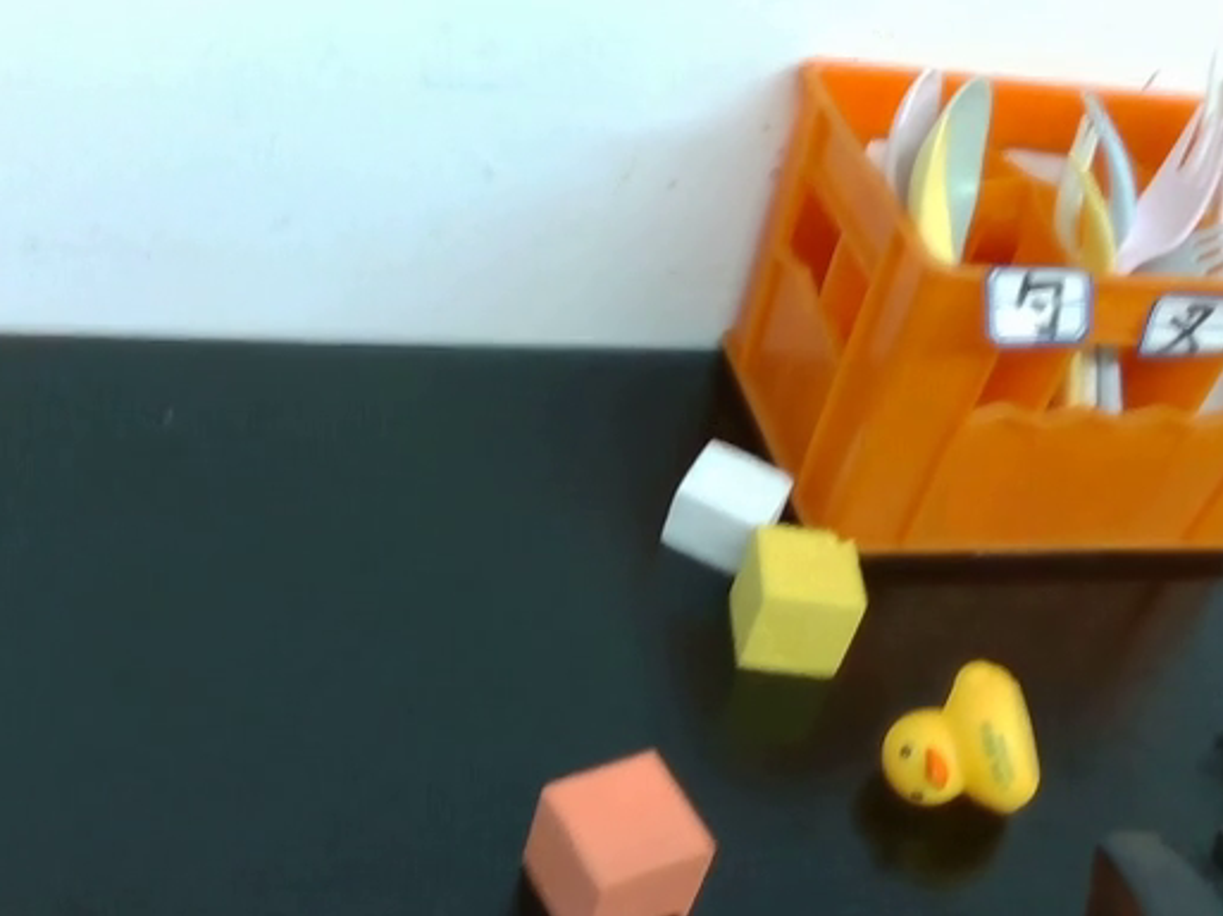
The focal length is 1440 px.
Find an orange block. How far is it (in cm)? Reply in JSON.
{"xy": [616, 850], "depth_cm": 40.2}
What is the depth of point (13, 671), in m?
0.45
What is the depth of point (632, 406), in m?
0.63
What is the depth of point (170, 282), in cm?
57.4
